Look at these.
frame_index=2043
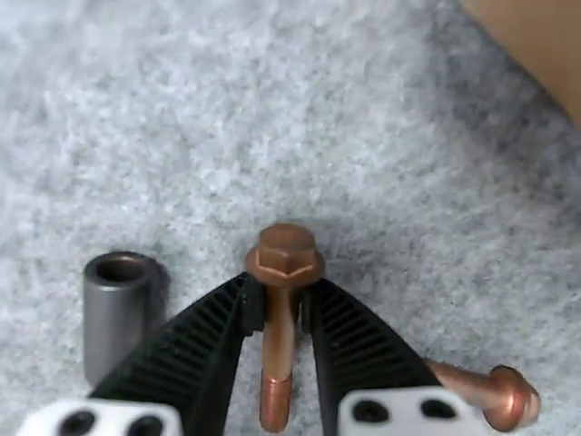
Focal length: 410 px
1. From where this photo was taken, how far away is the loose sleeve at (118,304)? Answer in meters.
Looks like 0.114 m.
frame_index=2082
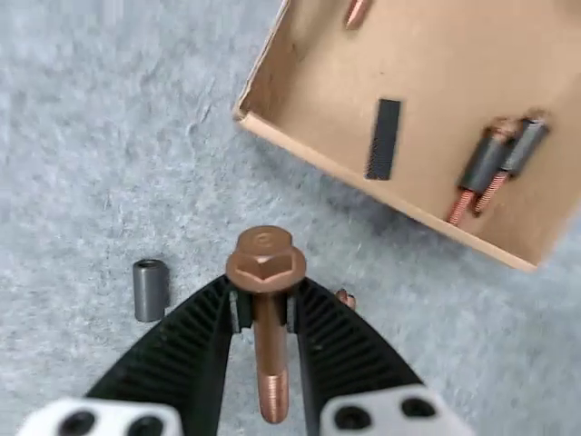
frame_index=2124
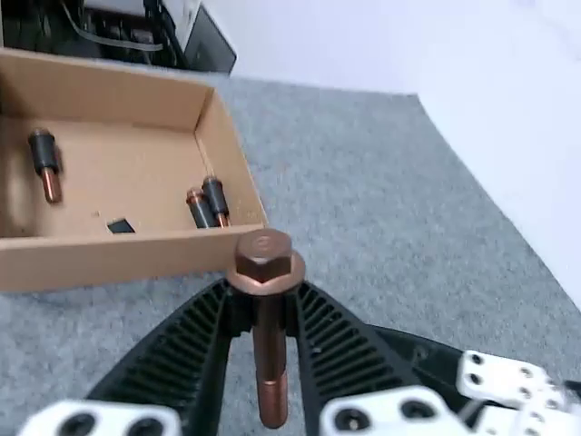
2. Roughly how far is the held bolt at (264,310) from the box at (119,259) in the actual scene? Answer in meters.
I'd say 0.200 m.
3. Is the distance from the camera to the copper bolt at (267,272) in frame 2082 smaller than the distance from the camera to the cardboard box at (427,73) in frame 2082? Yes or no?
Yes.
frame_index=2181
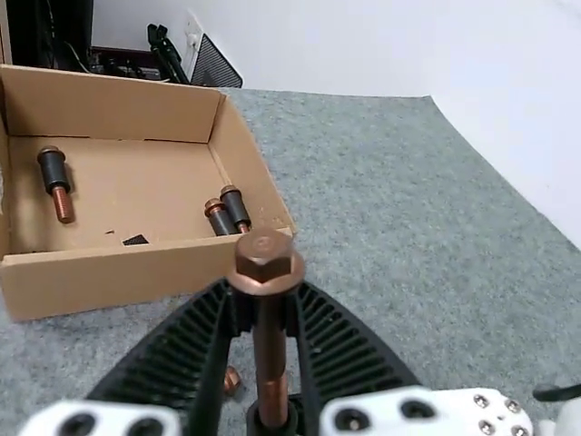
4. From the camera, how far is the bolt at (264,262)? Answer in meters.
Somewhere near 0.113 m.
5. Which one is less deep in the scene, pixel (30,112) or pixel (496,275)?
Closer: pixel (30,112)
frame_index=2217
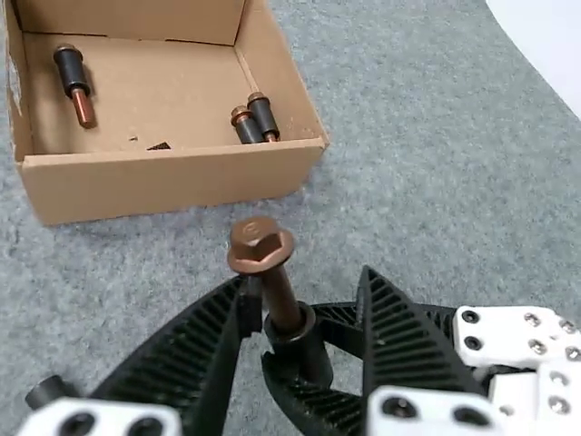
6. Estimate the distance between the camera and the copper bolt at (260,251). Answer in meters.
Estimated at 0.126 m.
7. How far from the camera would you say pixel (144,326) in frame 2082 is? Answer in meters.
Depth: 0.257 m.
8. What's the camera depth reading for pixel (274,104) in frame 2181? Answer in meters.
I'd estimate 0.566 m.
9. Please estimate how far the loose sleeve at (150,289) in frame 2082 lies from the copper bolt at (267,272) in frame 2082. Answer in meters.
That's roughly 0.144 m.
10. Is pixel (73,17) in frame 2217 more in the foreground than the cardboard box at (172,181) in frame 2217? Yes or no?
No.
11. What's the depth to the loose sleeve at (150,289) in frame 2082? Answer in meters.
Around 0.236 m.
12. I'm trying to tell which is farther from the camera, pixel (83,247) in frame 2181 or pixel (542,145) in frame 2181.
That would be pixel (542,145) in frame 2181.
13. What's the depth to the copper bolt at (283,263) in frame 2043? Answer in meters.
Maybe 0.105 m.
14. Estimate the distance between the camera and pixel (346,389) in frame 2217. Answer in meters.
0.265 m, roughly.
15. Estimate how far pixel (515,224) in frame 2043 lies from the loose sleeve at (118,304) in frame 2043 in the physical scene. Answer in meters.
I'd say 0.117 m.
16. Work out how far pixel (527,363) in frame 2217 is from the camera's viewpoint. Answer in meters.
0.129 m, roughly.
